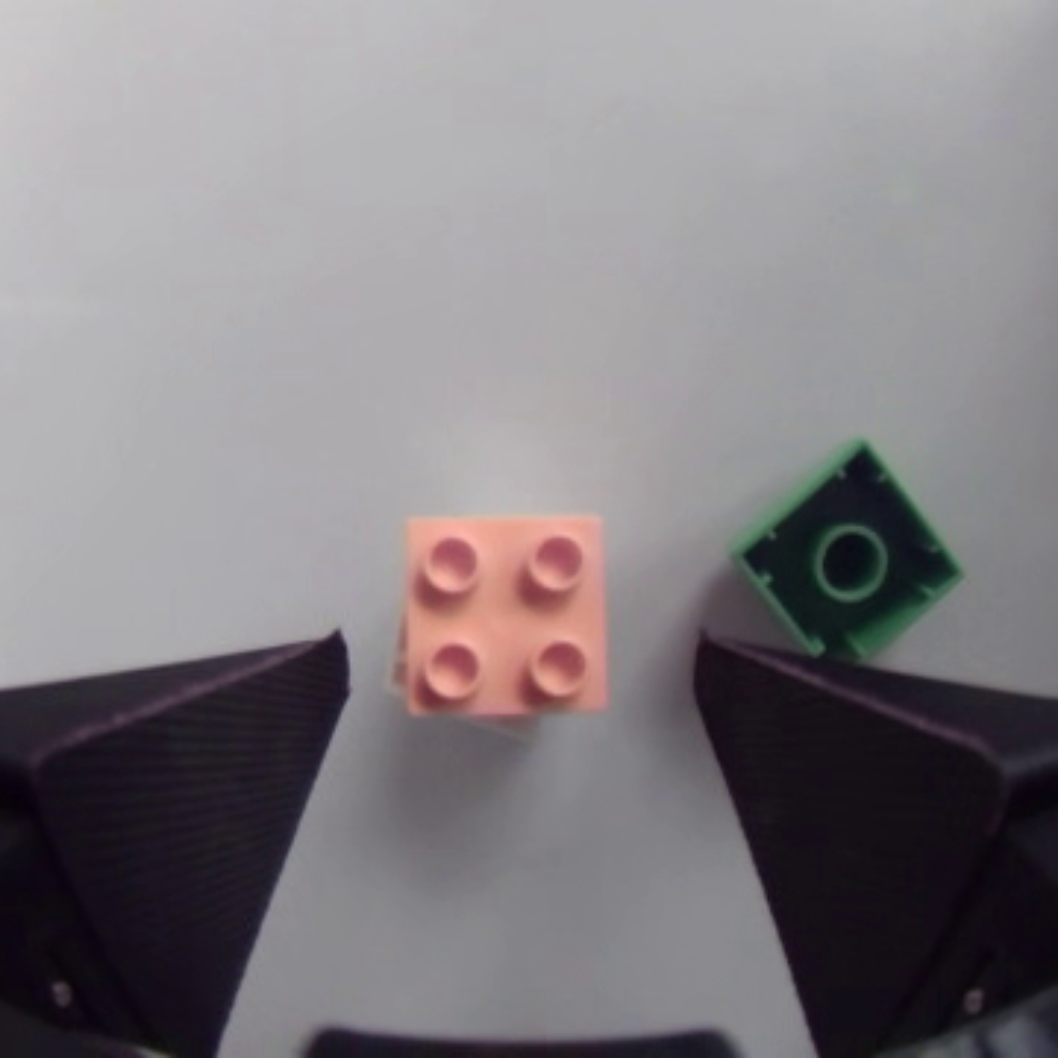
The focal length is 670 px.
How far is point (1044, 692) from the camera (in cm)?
10.9
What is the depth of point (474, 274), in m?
0.145
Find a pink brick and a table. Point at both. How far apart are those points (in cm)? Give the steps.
Pink brick: pixel (501, 612), depth ≈ 10.1 cm
Table: pixel (486, 239), depth ≈ 14.4 cm
Gap across the image ≈ 7.5 cm
Depth gap = 14.4 - 10.1 = 4.3 cm
Distance = √(gap across the image² + depth gap²) = √(7.5² + 4.3²) = 8.6 cm
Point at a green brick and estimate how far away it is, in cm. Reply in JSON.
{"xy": [850, 565], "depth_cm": 10.8}
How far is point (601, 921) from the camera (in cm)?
13.8
